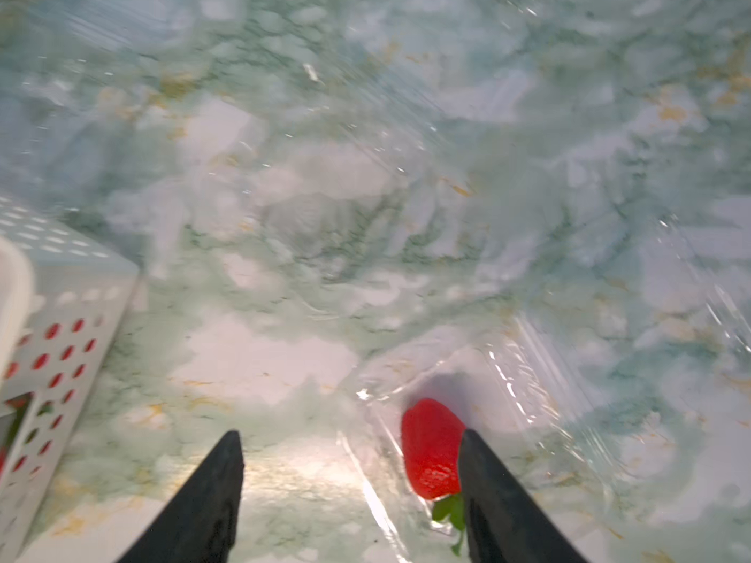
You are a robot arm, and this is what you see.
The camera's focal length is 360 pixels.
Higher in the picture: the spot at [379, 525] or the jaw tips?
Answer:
The jaw tips are higher in the picture.
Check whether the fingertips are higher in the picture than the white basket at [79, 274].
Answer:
No.
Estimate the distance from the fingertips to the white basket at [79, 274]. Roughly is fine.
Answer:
Close to 6 in.
